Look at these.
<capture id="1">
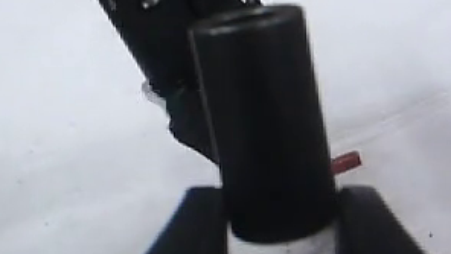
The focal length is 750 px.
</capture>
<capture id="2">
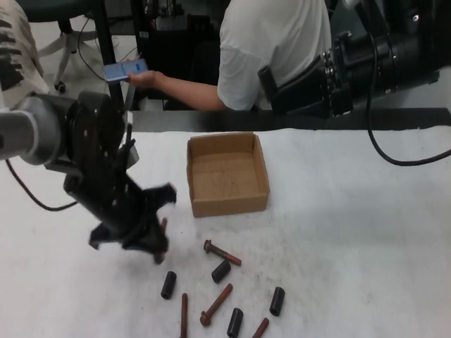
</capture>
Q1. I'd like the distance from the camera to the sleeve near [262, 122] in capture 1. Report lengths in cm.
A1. 11

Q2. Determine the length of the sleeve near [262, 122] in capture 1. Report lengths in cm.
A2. 4

